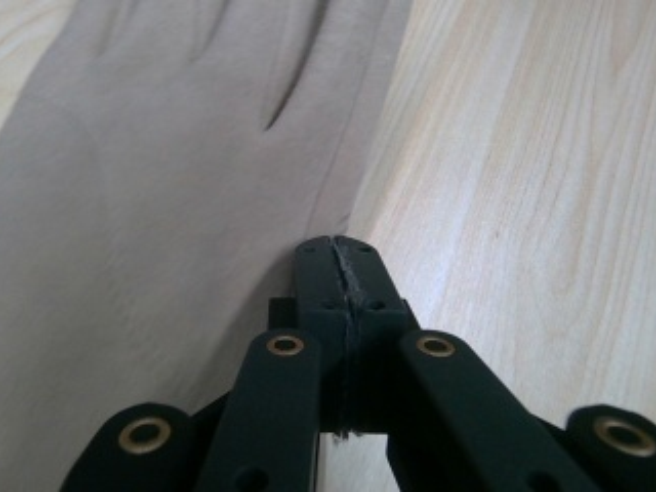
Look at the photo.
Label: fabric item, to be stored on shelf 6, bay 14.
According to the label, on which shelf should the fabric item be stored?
Shelf 6
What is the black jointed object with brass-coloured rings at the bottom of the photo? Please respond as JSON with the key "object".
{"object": "gripper"}
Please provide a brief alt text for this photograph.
Black gripper above beige-grey fabric on wood
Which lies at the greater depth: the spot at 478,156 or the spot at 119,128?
The spot at 478,156
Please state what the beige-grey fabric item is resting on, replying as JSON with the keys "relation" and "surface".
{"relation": "on", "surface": "light wood-grain surface"}
